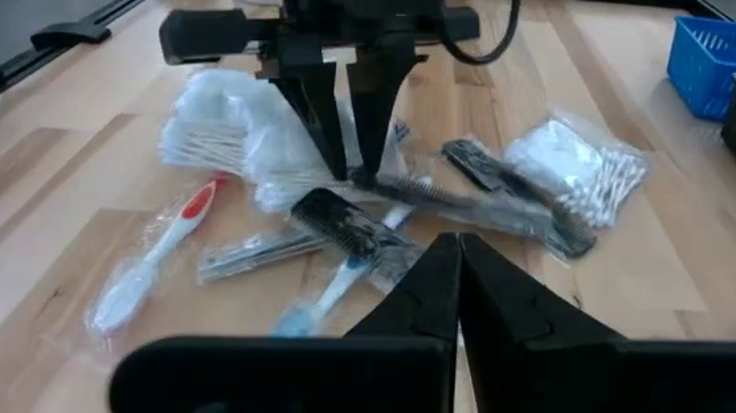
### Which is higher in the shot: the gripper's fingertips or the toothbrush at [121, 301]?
the gripper's fingertips

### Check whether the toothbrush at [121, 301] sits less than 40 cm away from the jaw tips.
yes

